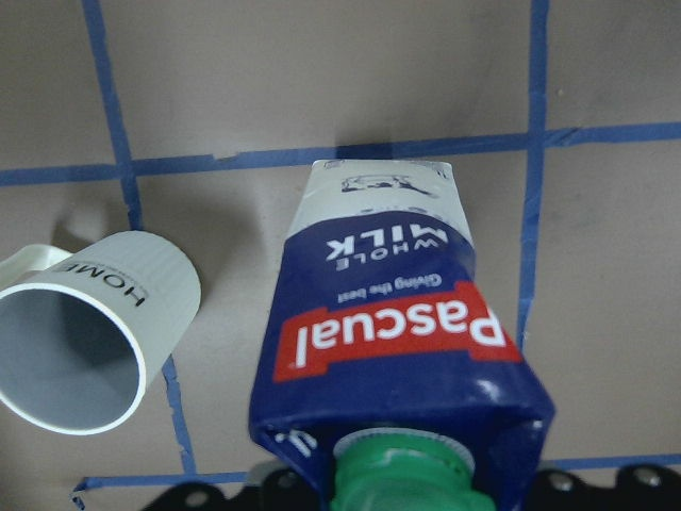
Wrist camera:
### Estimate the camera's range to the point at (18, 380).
9.9 in

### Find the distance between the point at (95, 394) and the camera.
10.7 in

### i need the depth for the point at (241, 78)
11.1 in

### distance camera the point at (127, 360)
12.0 in

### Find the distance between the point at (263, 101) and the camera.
11.2 in

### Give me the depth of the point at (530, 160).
11.5 in

